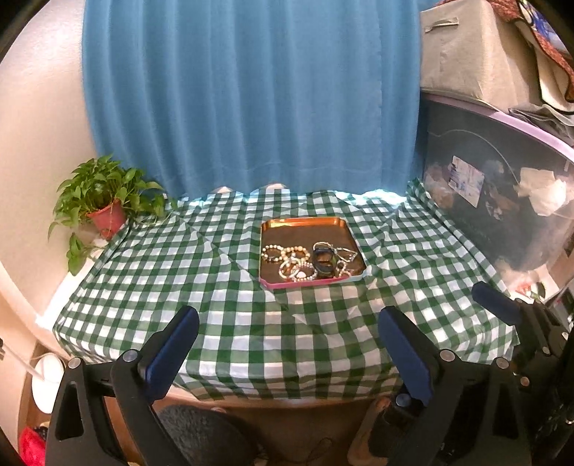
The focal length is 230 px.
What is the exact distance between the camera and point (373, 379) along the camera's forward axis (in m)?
0.343

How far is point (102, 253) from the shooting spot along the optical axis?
55.0 cm

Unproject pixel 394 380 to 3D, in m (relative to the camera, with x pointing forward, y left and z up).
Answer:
(0.354, -0.221, -0.300)

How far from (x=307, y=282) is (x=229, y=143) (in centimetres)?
54.6

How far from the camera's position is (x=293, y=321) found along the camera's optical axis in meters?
0.417

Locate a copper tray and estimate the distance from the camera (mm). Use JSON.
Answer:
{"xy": [300, 226], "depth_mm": 682}

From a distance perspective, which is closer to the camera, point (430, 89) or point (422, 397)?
point (422, 397)

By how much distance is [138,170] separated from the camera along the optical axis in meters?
0.688

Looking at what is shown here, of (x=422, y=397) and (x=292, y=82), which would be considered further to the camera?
(x=292, y=82)

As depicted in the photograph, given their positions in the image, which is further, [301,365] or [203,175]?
[203,175]

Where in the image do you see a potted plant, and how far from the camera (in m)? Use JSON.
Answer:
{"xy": [102, 199], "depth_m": 0.569}

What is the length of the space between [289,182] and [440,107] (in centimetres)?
63.1

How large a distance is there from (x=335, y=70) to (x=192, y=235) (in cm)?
67.9

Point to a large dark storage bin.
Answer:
(499, 199)

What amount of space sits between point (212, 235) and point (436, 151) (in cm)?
82.2

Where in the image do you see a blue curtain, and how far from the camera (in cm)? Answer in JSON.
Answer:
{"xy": [249, 96], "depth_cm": 63.9}

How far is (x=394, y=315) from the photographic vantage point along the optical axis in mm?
119

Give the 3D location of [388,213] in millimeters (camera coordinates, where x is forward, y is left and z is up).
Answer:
(729, -350, 69)

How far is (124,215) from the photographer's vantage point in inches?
26.11

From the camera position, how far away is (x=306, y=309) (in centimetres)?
43.8

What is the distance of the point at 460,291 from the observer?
1.399 feet
